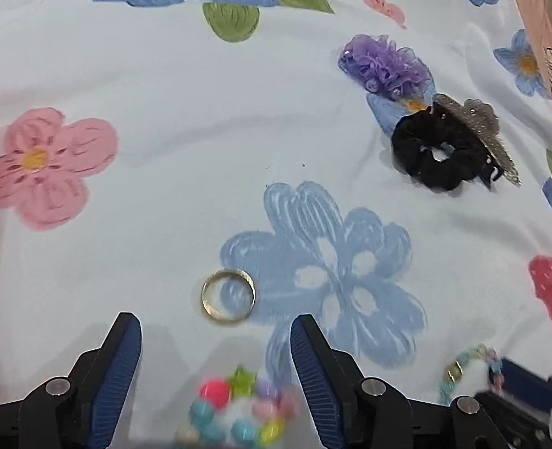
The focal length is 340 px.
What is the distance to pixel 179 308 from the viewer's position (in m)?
0.133

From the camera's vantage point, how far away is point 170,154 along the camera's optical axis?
6.58 inches

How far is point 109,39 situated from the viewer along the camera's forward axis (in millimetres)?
193

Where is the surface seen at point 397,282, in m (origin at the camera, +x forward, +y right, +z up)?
(0.175, 0.066, -0.030)

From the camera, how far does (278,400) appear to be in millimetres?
125

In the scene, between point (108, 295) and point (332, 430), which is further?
point (108, 295)

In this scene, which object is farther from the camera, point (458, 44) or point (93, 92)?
point (458, 44)

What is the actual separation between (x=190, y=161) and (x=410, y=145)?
144 millimetres

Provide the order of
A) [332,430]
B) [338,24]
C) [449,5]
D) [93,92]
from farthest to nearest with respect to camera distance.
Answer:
[449,5]
[338,24]
[93,92]
[332,430]

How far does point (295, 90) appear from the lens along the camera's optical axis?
0.735 ft

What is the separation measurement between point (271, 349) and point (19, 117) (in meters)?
0.188

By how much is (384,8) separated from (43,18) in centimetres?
43.9

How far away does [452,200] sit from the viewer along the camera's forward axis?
22.4 cm

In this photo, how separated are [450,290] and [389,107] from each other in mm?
147

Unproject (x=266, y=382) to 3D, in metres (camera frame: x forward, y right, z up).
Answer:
(0.128, -0.002, -0.064)

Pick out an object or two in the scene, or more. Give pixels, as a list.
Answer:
- bright multicoloured bead bracelet [231, 435]
- gold ring [227, 297]

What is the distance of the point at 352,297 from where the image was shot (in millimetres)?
162

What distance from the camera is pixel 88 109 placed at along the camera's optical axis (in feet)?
0.540
